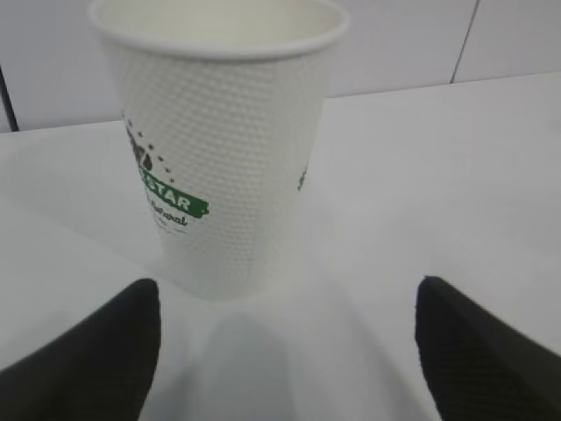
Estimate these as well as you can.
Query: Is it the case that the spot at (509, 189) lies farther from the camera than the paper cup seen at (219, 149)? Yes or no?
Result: yes
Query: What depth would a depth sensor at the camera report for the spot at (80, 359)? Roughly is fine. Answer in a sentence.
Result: Measured from the camera, the spot at (80, 359) is 79mm away.
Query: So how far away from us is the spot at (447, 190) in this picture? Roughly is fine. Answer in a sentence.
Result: Relative to the camera, the spot at (447, 190) sits at a depth of 283mm.
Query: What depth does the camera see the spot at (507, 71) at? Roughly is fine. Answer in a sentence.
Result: From the lens, the spot at (507, 71) is about 482mm away.
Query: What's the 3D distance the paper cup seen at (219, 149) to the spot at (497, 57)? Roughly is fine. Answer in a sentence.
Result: Measured point to point, the paper cup seen at (219, 149) and the spot at (497, 57) are 431mm apart.
